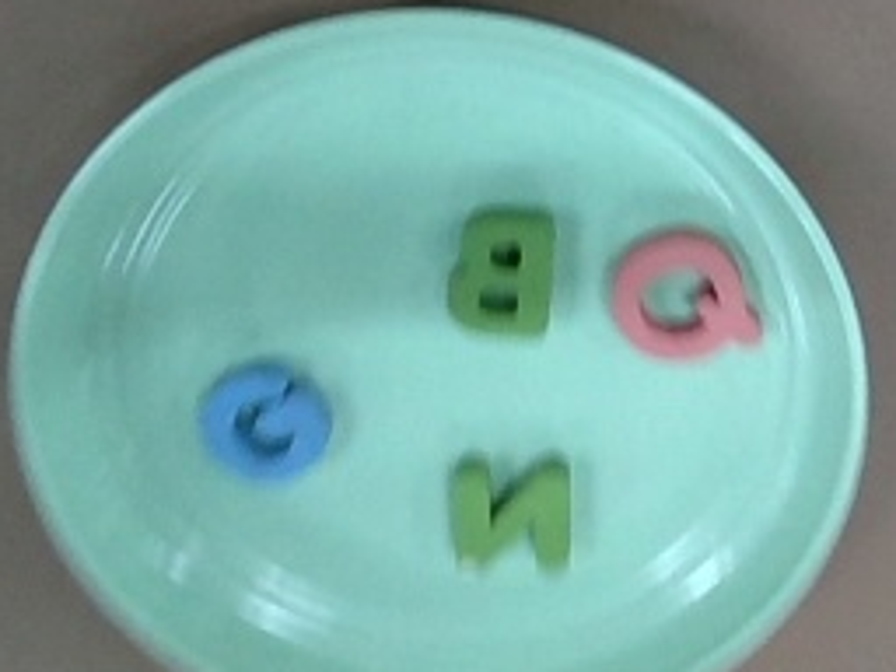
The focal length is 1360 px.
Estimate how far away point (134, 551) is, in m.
0.338
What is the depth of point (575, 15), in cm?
30.8
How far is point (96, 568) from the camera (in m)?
0.331
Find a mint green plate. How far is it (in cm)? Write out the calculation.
Position in the image: (274, 211)
Endpoints: (12, 383), (866, 383)
Apparent span = 866 - 12 = 854 px
True span ~ 19.7 cm
Depth = focal length * true span / apparent span = 1360 * 19.7 / 854 = 31.4 cm
